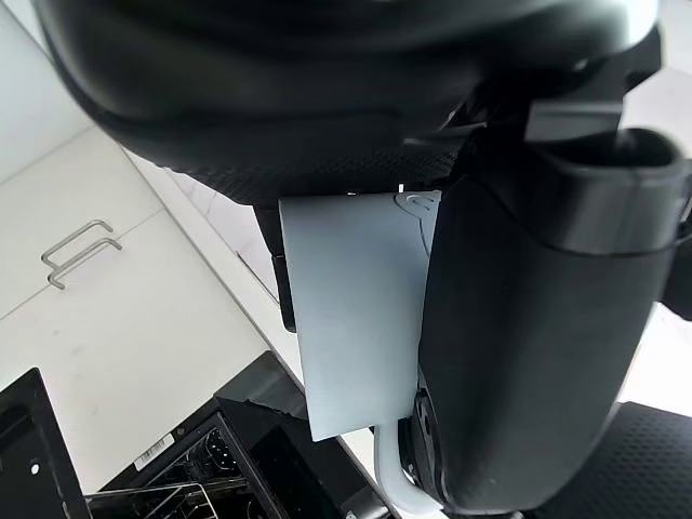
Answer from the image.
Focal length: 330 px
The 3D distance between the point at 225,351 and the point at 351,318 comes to 46.2 cm.
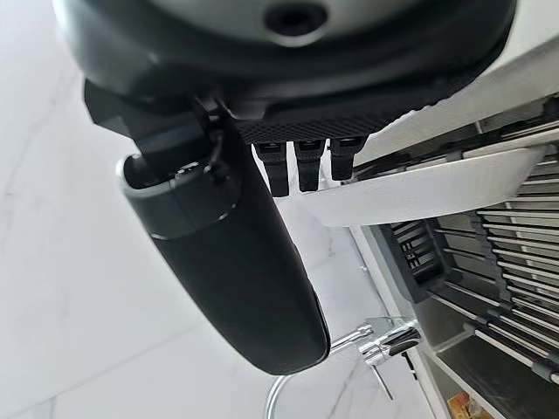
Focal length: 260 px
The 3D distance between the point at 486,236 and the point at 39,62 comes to 73.9 cm.
